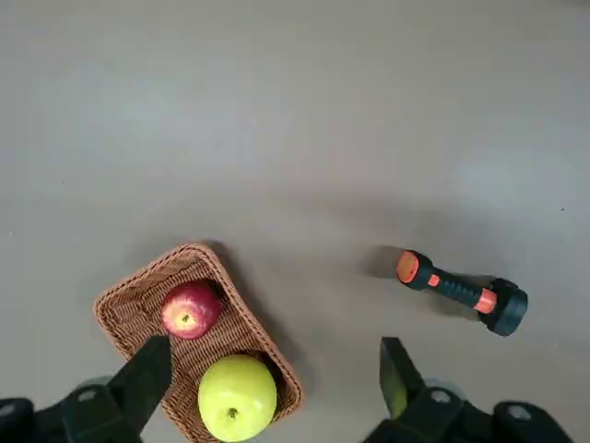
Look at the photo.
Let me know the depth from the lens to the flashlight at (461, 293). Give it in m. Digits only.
0.487
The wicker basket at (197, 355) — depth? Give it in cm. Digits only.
56.0
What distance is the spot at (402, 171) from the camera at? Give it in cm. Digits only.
52.6
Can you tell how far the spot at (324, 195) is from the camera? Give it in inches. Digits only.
20.9
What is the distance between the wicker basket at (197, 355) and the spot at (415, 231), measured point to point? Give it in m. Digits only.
0.388
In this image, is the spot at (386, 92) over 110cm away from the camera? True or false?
False.
